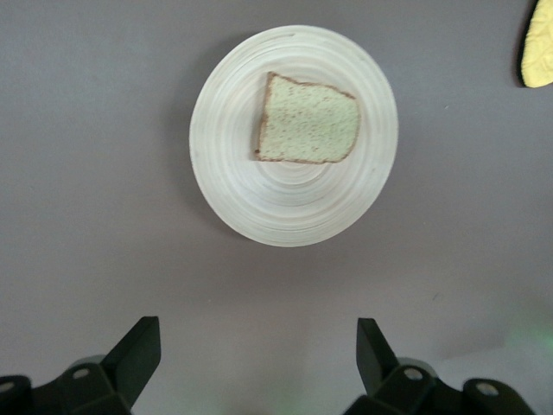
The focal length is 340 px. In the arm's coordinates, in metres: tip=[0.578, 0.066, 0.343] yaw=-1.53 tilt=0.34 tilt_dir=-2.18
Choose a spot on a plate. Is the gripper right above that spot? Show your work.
Plate: pixel (285, 208)
Going straight down, the gripper lands at: (208, 194)
Error right in the picture ≈ 0.115 m
Error up in the picture ≈ -0.038 m
Picture right, in the arm's axes = (cos(yaw), sin(yaw)) = (cos(-1.53), sin(-1.53)) = (0.041, -0.999)
Picture up, in the arm's axes = (-sin(yaw), cos(yaw)) = (0.999, 0.041)
Move = error right * picture right + error up * picture up = 0.115 * (0.041, -0.999) + (-0.038) * (0.999, 0.041) = (-0.033, -0.116) m
Goal = tip + move = (0.578, 0.066) + (-0.033, -0.116) = (0.545, -0.050) m
Distance to move = sqrt((-0.033)^2 + (-0.116)^2) = 0.121 m
Lined up (within 0.02 m)? 0.121 >= 0.02, so no
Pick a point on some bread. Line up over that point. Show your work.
Bread: pixel (309, 121)
Going straight down, the gripper lands at: (208, 194)
Error right in the picture ≈ 0.147 m
Error up in the picture ≈ 0.091 m
Picture right, in the arm's axes = (cos(yaw), sin(yaw)) = (cos(-1.53), sin(-1.53)) = (0.041, -0.999)
Picture up, in the arm's axes = (-sin(yaw), cos(yaw)) = (0.999, 0.041)
Move = error right * picture right + error up * picture up = 0.147 * (0.041, -0.999) + 0.091 * (0.999, 0.041) = (0.097, -0.143) m
Goal = tip + move = (0.578, 0.066) + (0.097, -0.143) = (0.675, -0.077) m
Distance to move = sqrt(0.097^2 + (-0.143)^2) = 0.173 m
Lined up before the move (within 0.02 m)? 0.173 >= 0.02, so no
